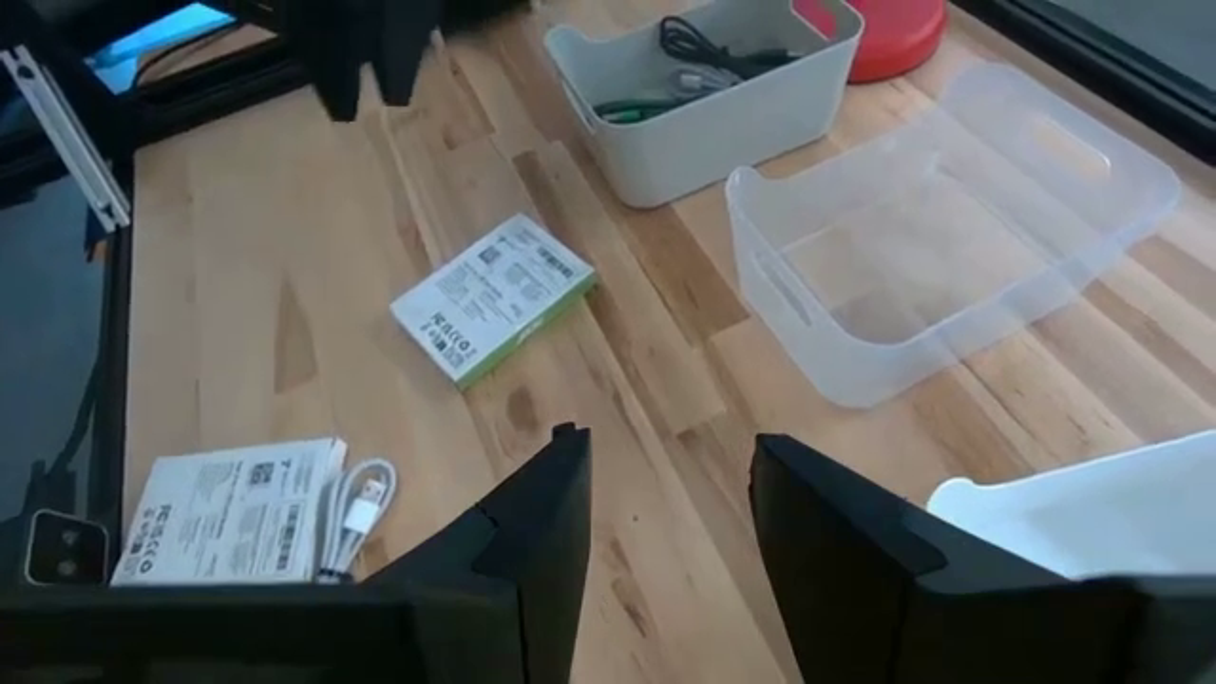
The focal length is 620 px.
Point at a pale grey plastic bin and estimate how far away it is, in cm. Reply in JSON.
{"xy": [918, 246], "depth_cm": 40.1}
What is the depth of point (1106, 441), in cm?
31.8
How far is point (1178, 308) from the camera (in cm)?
35.3
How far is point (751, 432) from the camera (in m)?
0.348
